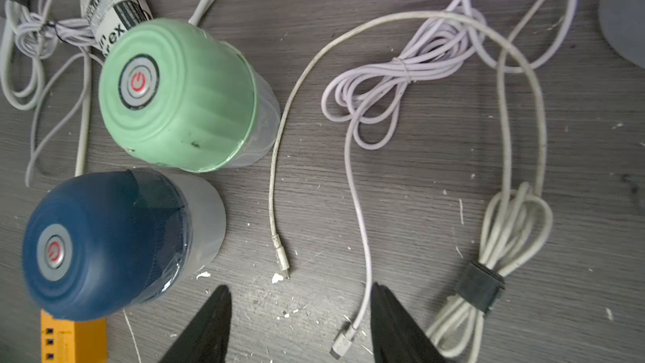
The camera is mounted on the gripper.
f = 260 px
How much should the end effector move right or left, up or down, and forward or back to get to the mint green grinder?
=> Measured from the fingertips in the gripper frame, the mint green grinder lies 60 millimetres to the left, 45 millimetres up and 66 millimetres forward.
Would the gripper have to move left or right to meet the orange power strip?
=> Relative to the gripper, the orange power strip is on the left.
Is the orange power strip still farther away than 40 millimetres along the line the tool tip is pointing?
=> yes
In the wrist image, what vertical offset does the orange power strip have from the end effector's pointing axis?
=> The gripper's vertical error to the orange power strip, expressed in its own frame, is 182 millimetres down.
